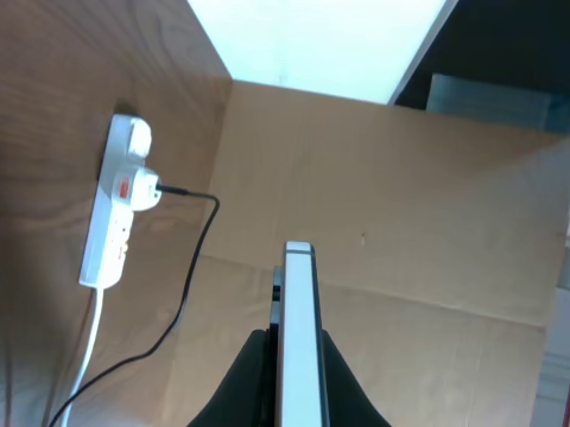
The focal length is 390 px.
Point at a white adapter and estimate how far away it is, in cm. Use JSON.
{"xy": [128, 193], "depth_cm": 42.3}
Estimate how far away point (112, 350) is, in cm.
56.2
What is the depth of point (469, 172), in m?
0.812
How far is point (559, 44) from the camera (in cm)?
69.8
